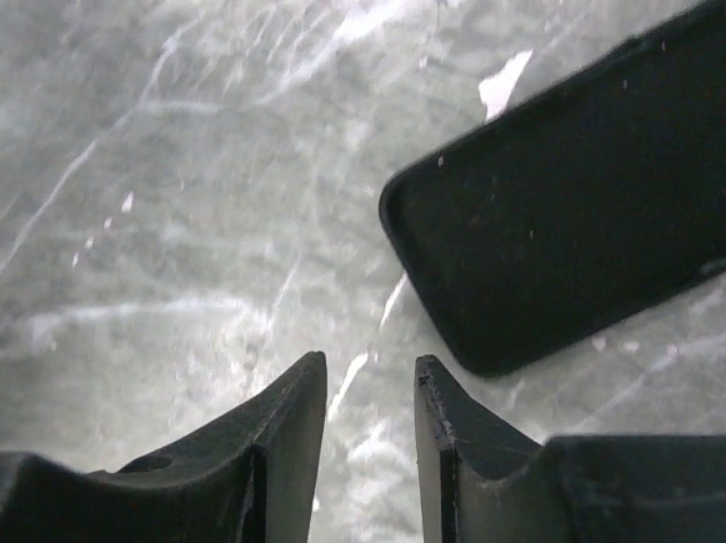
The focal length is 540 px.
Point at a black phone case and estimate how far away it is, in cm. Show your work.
Pixel: (585, 206)
Edge pixels: (600, 61), (709, 278)
Apparent size = sqrt((709 - 600)^2 + (278 - 61)^2) = 243 px
Actual size ≈ 7.8 cm
Distance from the camera = focal length * actual size / apparent size = 540 * 7.8 / 243 = 17.3 cm
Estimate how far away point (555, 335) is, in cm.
18.4
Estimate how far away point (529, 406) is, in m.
0.191
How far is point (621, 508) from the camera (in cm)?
3.1
